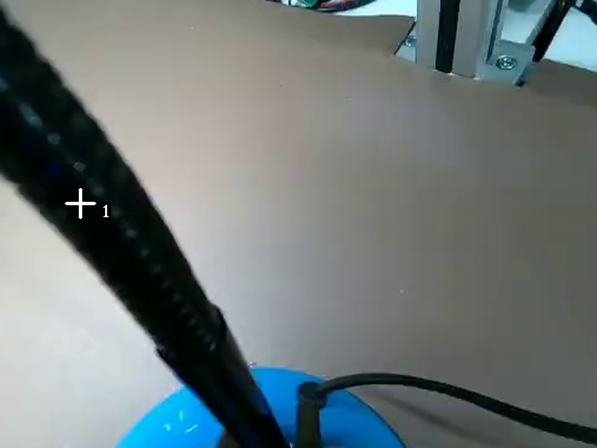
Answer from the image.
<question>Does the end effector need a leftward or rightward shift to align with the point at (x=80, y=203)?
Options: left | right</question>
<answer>left</answer>
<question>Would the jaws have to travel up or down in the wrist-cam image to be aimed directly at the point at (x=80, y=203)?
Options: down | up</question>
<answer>up</answer>
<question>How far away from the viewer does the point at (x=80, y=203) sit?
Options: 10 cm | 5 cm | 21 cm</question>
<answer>5 cm</answer>
